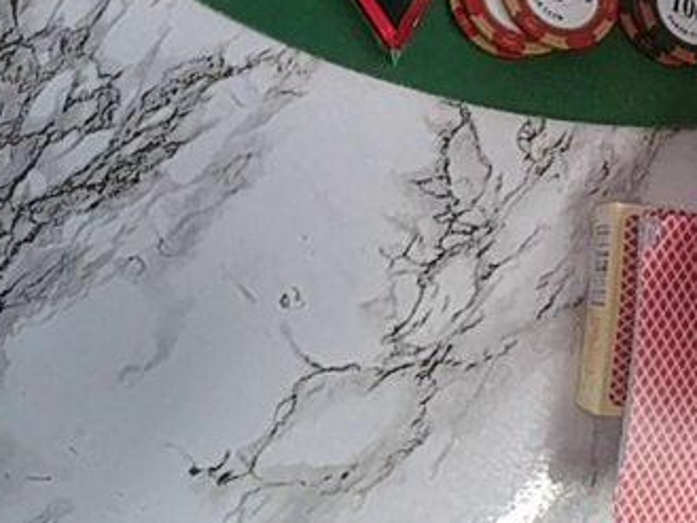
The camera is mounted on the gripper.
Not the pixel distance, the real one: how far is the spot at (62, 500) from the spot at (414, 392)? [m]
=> ~0.125 m
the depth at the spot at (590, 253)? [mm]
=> ~227 mm
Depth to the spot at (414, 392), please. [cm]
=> ~22.5 cm
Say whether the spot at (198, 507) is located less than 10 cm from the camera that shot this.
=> no
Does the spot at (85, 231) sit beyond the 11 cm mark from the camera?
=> yes
